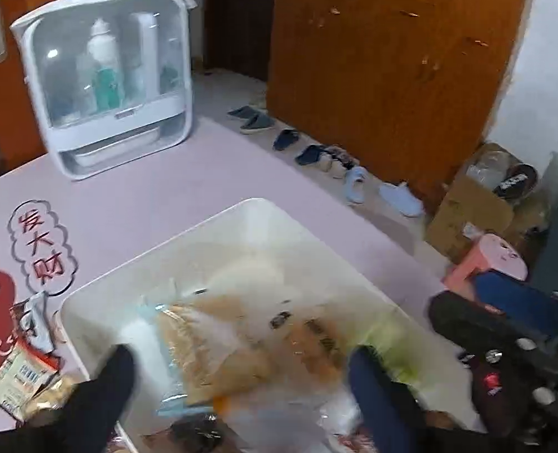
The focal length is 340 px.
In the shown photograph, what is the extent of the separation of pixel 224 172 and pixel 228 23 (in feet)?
9.620

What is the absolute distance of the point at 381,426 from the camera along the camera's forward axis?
0.085 meters

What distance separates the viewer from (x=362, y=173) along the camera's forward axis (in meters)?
1.837

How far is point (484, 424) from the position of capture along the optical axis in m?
0.291

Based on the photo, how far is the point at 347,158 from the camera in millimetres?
1897

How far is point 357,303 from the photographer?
32.7cm

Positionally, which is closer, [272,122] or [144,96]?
[144,96]

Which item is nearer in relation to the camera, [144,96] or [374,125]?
[144,96]

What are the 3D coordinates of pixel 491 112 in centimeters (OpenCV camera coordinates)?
(101.9, -55.9, 133.3)

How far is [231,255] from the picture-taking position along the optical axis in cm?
40.0

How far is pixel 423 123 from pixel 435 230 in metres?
0.539

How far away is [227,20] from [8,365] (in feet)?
10.848

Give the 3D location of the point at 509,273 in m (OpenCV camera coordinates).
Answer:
(0.926, 0.154, 1.128)

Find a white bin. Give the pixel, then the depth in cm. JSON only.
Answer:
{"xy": [185, 242], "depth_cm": 32.9}

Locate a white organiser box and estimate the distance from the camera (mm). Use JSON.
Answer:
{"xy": [112, 75], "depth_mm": 457}

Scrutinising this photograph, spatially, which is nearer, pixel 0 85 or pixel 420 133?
pixel 0 85

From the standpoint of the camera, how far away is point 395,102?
64.61 inches

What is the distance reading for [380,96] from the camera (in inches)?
66.41

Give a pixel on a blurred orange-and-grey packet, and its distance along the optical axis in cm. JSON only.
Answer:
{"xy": [235, 413], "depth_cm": 23.8}

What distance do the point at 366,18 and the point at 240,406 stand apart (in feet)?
5.994
